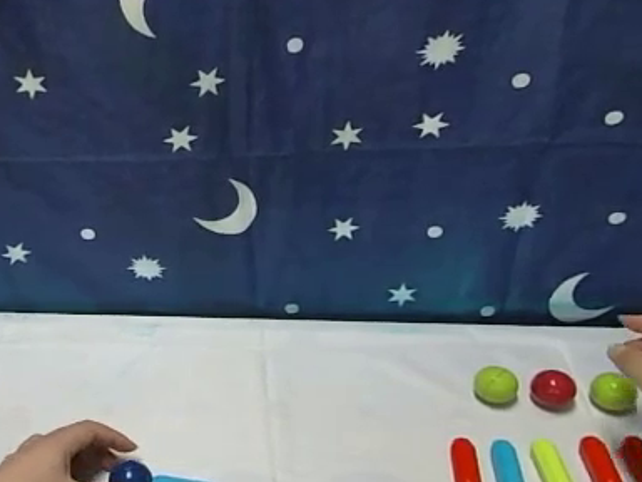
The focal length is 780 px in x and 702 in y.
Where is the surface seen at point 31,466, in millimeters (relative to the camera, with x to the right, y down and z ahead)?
(-204, 180, 531)

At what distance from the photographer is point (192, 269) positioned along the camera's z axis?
0.780 meters

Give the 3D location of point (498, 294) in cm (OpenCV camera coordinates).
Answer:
(17.1, 5.9, 84.7)

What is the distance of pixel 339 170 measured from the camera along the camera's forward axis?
2.427 ft

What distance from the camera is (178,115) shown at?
0.665m

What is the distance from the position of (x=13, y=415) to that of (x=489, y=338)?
45.6 cm

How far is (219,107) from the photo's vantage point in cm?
67.6

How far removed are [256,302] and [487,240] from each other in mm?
232

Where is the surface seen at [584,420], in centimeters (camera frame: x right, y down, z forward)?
(21.2, 16.6, 72.5)

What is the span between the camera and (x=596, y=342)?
81.8 cm

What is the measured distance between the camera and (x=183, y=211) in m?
0.731

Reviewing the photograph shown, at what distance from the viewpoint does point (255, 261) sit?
78.2 centimetres

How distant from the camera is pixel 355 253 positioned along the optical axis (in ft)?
2.625

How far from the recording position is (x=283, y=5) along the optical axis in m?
0.640

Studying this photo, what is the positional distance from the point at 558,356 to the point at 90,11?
539mm
